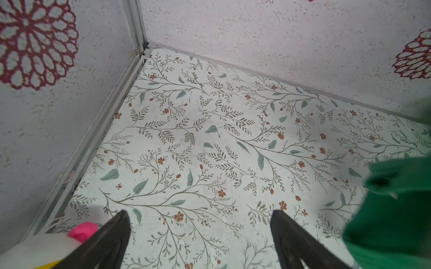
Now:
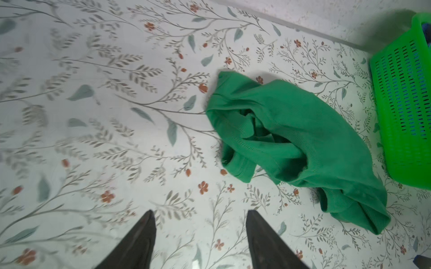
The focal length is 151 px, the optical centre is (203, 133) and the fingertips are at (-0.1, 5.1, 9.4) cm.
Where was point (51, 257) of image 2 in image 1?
[190, 221]
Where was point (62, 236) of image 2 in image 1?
[196, 210]
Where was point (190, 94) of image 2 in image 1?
[272, 139]
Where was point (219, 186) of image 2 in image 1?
[295, 208]
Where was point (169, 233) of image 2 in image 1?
[259, 232]
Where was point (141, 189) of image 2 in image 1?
[241, 194]
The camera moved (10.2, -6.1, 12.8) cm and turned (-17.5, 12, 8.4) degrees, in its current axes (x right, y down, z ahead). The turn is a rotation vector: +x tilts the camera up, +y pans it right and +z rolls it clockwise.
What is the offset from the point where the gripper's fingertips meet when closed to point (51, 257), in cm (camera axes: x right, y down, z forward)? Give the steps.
Same point in image 1: (190, 221)
Lens distortion: small
Without the rotation = (190, 221) rotated by (17.5, -12, -8.4) degrees = (169, 172)
Disparity in x = 169 − 51 = 118 px
Pixels from centre = 169 − 203 = -34 px
Depth = (focal length × move right − pixels from centre × move ahead) ÷ disparity = (151 × 10.2 − (-34) × 12.8) ÷ 118 = (1540.2 − (-435.2)) ÷ 118 = 1975.4 ÷ 118 = 16.7 cm
Right of the camera ≈ -16.8 cm
Down from the camera ≈ 12.9 cm
From the fingertips = (right, down, depth) − fingertips = (-16.8, 12.9, 16.7) − (-0.1, 5.1, 9.4) = (-16.7, 7.8, 7.3) cm
Would the fingertips close on that exact spot? no
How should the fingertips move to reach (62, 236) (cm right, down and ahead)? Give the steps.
Same point in image 1: (196, 210)
Lens distortion: small
Without the rotation = (196, 210) rotated by (17.5, -12, -8.4) degrees = (173, 162)
Disparity in x = 173 − 62 = 111 px
Pixels from centre = 173 − 203 = -30 px
Depth = (focal length × move right − pixels from centre × move ahead) ÷ disparity = (151 × 10.2 − (-30) × 12.8) ÷ 111 = (1540.2 − (-384)) ÷ 111 = 1924.2 ÷ 111 = 17.3 cm
Right of the camera ≈ -16.1 cm
Down from the camera ≈ 11.2 cm
From the fingertips = (right, down, depth) − fingertips = (-16.1, 11.2, 17.3) − (-0.1, 5.1, 9.4) = (-16.0, 6.1, 7.9) cm
Would the fingertips close on that exact spot? no
